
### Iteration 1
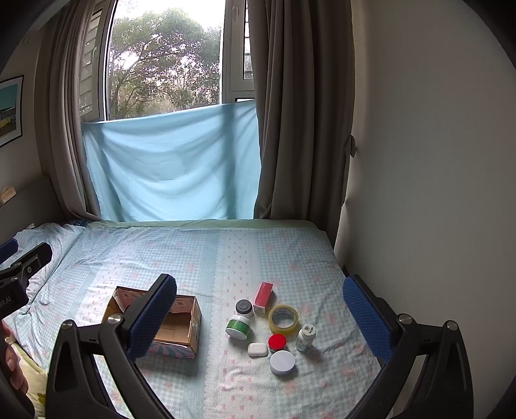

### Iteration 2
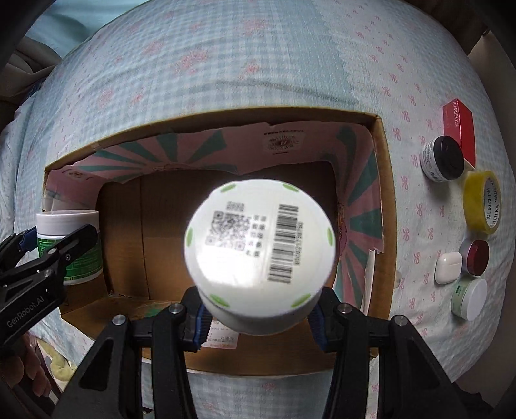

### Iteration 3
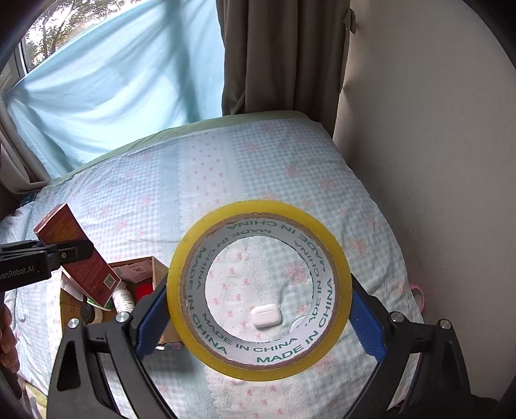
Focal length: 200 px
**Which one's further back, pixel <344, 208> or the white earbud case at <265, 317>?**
pixel <344, 208>

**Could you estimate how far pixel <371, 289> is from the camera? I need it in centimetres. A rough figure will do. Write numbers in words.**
thirty-seven centimetres

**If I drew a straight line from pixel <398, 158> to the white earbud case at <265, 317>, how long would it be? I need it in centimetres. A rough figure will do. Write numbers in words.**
sixty centimetres

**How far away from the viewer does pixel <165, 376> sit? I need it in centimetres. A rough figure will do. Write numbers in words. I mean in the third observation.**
twenty-nine centimetres

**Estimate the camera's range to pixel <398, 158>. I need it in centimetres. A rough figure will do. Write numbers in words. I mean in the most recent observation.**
forty-nine centimetres

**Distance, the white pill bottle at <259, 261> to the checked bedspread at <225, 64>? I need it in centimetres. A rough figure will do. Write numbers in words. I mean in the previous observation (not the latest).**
twenty-five centimetres

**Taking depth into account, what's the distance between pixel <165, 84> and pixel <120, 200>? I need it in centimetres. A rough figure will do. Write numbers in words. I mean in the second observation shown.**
sixteen centimetres

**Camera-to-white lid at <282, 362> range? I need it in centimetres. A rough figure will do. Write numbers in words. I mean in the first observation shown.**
forty-three centimetres

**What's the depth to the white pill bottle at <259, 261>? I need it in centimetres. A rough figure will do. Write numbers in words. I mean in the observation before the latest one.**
six centimetres

